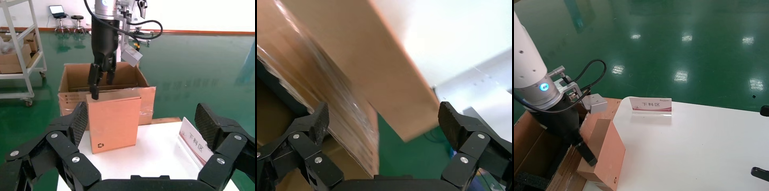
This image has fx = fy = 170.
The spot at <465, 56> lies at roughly 0.42 m from the camera.
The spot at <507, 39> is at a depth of 0.41 m.
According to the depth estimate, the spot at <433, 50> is 0.41 m from the camera.
